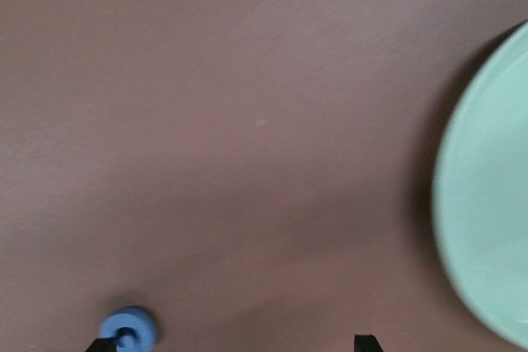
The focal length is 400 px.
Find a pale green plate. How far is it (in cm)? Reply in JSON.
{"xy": [514, 162], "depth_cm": 21.7}
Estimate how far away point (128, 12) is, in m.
0.21
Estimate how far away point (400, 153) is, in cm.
22.1
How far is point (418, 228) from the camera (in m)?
0.23
